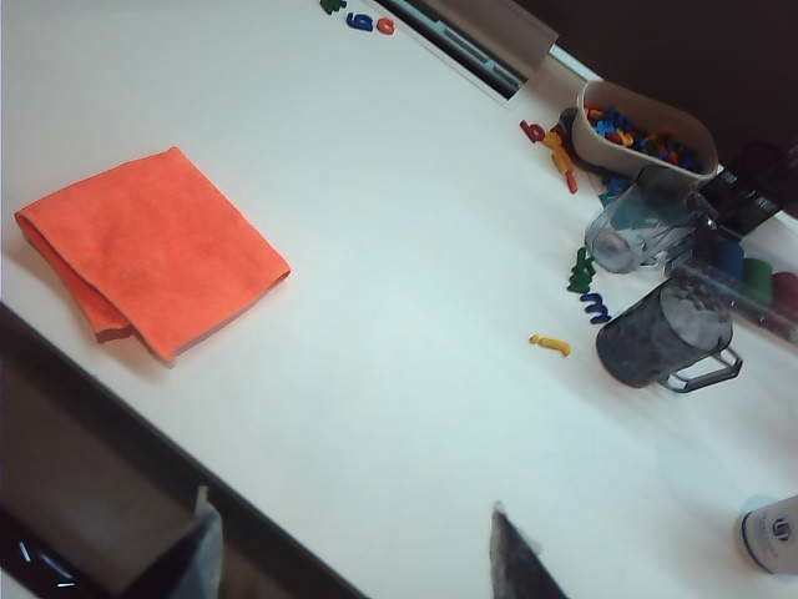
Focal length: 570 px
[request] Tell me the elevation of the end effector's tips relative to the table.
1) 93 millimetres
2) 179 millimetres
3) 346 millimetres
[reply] 3) 346 millimetres
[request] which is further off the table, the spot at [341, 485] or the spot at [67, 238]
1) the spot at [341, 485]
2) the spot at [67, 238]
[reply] 2) the spot at [67, 238]
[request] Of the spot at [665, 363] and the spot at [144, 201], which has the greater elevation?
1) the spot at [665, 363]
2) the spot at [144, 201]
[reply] 1) the spot at [665, 363]
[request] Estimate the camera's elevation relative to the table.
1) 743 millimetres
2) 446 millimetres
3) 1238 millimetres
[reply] 2) 446 millimetres
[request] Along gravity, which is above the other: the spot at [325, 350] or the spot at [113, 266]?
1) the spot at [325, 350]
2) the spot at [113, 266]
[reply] 2) the spot at [113, 266]
